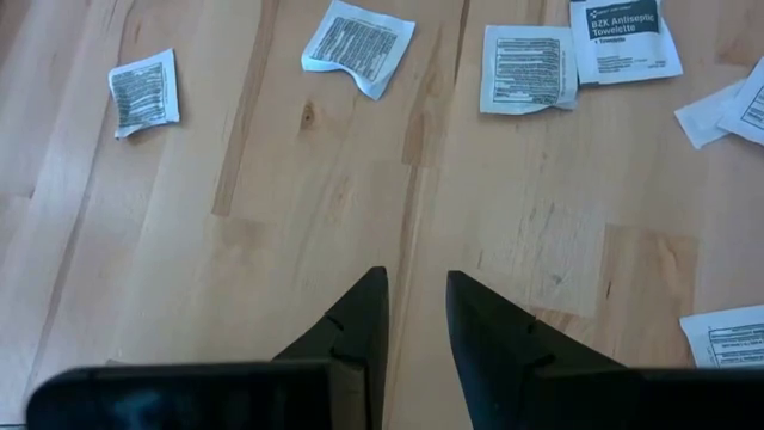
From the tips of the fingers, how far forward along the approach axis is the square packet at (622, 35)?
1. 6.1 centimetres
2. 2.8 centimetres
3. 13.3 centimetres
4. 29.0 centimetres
3.

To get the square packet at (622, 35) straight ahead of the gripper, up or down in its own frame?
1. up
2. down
1.

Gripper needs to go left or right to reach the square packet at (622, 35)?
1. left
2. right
2.

